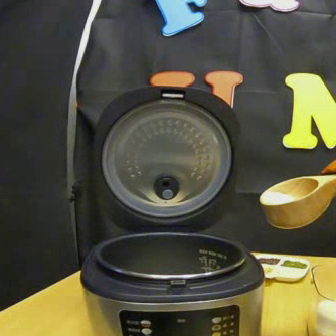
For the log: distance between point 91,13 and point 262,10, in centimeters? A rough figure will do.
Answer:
67 cm
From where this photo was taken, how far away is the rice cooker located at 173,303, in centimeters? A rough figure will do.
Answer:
28 cm
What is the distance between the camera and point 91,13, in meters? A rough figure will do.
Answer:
1.16 m
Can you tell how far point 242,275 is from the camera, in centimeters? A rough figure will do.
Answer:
34 cm
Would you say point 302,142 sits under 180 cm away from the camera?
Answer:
Yes
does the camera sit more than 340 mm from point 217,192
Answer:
Yes
